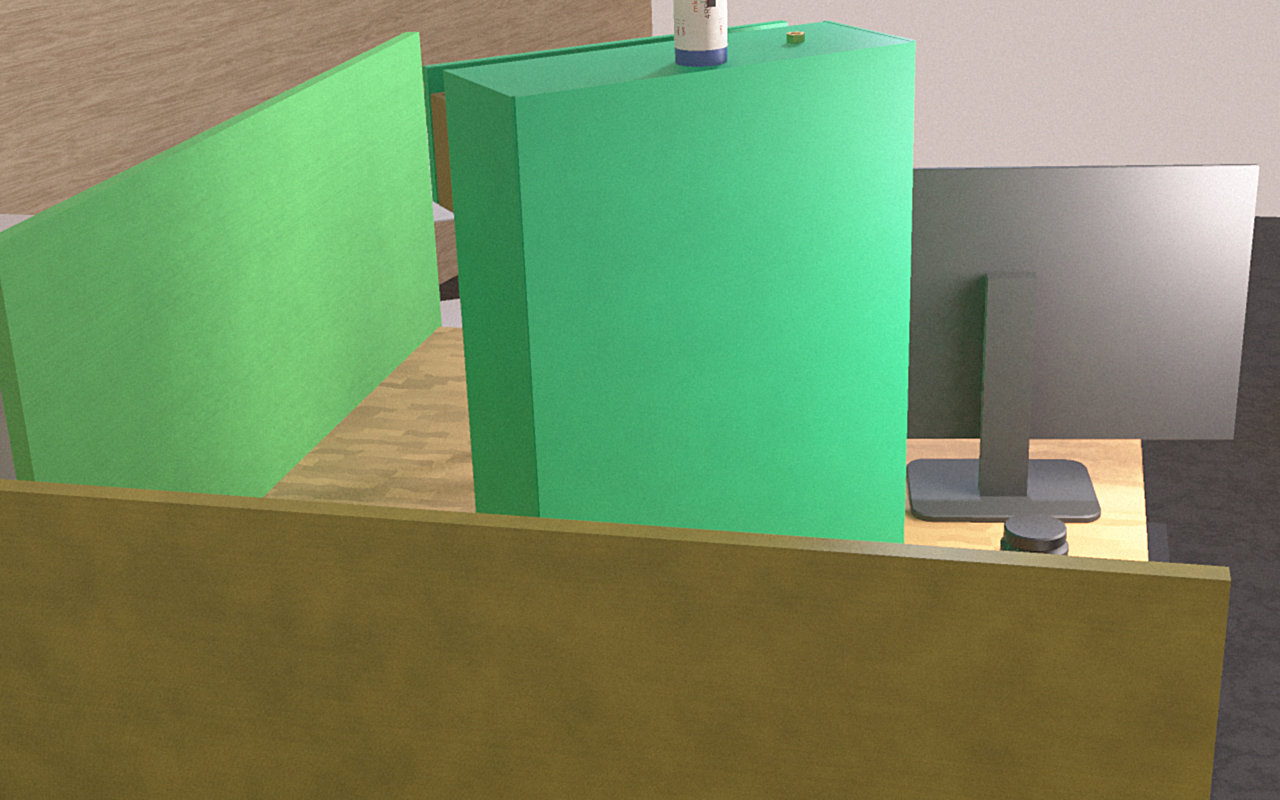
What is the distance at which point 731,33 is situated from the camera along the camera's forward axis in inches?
70.69

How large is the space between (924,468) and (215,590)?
107.6 centimetres

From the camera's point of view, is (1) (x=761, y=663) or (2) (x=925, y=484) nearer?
(1) (x=761, y=663)

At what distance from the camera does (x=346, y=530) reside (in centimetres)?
131.0

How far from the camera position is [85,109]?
13.546 feet

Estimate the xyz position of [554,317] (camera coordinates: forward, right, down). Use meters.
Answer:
(1.620, -0.078, -0.075)

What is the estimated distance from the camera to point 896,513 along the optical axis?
189.5 centimetres

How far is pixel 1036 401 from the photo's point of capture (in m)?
2.091

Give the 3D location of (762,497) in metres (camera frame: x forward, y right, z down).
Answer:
(1.801, 0.124, 0.099)

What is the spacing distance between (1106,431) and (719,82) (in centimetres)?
74.4

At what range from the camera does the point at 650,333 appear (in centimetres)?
167.5

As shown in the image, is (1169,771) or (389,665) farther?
(389,665)

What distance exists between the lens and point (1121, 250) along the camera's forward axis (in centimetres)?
201.6

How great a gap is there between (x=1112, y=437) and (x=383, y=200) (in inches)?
42.33

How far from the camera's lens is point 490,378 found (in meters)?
1.713

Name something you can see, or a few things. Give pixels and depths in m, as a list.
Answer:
- monitor (1069, 323): 2.053 m

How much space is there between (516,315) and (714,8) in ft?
1.090

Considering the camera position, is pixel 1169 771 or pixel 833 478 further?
pixel 833 478
